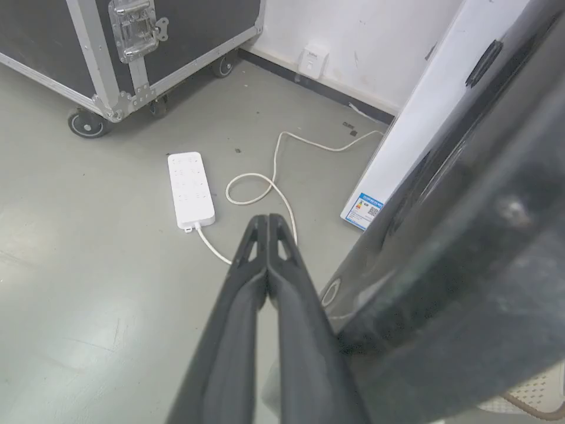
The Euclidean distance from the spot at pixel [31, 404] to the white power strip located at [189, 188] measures 52.6 cm.
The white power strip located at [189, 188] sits 75.6 cm from the camera.
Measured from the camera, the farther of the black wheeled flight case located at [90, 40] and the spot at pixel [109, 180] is the spot at pixel [109, 180].
